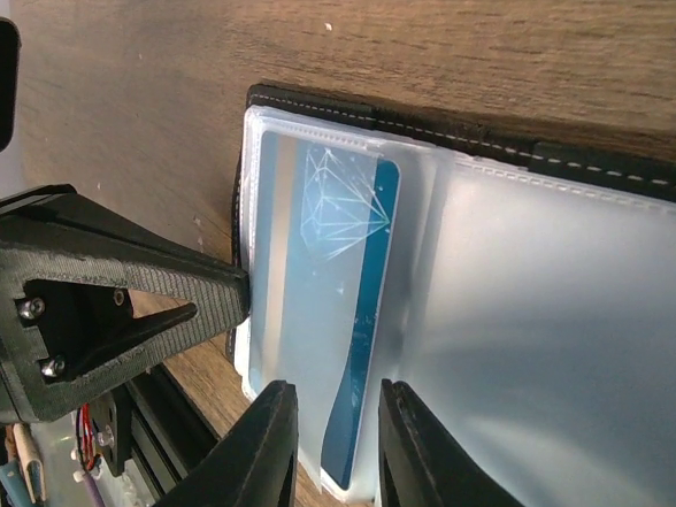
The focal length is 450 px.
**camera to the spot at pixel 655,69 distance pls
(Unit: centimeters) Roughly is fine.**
7 cm

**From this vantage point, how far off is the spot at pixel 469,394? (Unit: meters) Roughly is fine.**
0.10 m

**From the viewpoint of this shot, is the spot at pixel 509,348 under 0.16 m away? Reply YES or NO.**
YES

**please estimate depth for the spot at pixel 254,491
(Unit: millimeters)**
63 mm

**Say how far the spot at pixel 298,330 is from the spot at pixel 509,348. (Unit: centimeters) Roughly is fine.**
6 cm

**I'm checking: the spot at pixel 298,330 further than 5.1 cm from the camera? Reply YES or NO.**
YES

